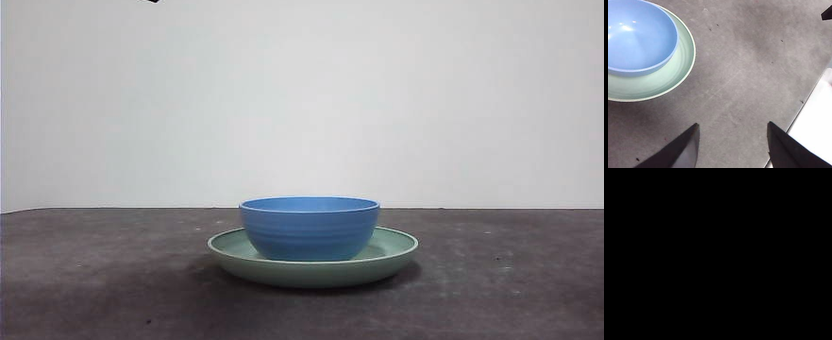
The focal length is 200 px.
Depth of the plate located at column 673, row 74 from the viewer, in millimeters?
312 millimeters.
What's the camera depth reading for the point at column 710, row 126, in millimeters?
334 millimeters.
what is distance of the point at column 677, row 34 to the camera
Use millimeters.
306 millimeters.
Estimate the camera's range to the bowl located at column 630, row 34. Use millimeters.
326 millimeters.
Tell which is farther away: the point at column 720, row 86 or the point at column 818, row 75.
The point at column 818, row 75.
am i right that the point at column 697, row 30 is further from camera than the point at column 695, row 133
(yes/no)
Yes.
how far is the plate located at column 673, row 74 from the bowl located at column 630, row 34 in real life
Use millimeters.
96 millimeters.
